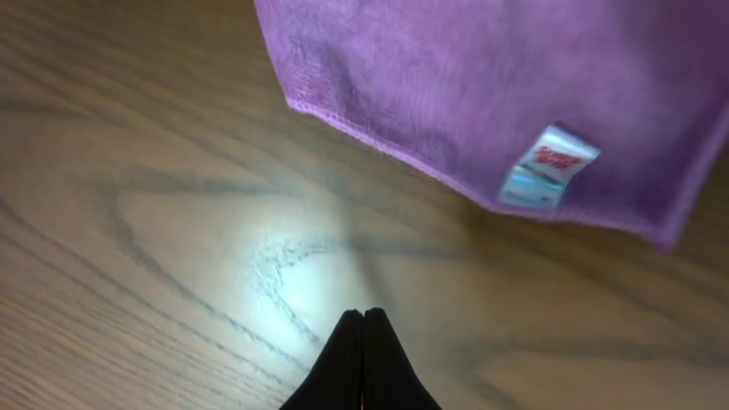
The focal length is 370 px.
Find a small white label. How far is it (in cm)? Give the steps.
Pixel: (558, 157)
Opposite edges: (519, 206), (575, 137)
Apparent size = sqrt((575 - 519)**2 + (206 - 137)**2) = 89 px
True size ~ 3.4 cm
Distance from the camera = focal length * true size / apparent size = 370 * 3.4 / 89 = 14.1 cm
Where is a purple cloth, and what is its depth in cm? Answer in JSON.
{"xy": [444, 79], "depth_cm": 14.9}
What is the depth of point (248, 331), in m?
0.182
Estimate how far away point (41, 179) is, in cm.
19.7
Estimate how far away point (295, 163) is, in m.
0.168
